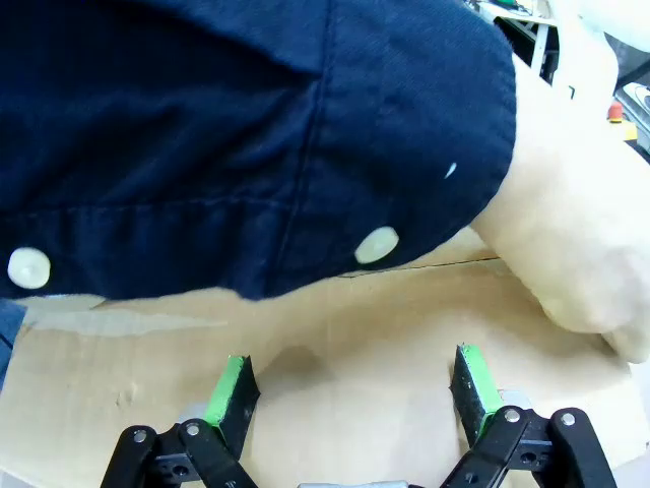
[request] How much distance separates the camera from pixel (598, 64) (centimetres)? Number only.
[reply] 41.4
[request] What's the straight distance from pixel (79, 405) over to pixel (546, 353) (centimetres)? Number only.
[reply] 22.5
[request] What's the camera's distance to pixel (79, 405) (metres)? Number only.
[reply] 0.142
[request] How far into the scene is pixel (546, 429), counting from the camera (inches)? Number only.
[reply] 3.1
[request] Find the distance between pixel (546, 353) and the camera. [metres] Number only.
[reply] 0.144
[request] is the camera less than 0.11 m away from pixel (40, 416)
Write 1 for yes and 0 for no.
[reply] 0
